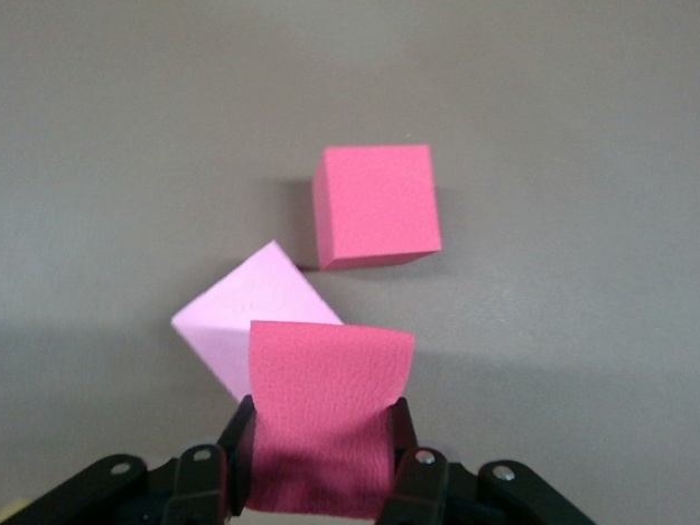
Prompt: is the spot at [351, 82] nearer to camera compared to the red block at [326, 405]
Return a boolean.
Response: False

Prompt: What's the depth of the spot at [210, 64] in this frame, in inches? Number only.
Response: 11.5

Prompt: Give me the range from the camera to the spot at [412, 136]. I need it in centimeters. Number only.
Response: 31.2

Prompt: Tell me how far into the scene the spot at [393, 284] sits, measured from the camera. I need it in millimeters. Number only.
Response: 293

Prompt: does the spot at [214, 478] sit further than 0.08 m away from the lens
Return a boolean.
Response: True

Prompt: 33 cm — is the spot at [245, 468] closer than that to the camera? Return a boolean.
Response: True

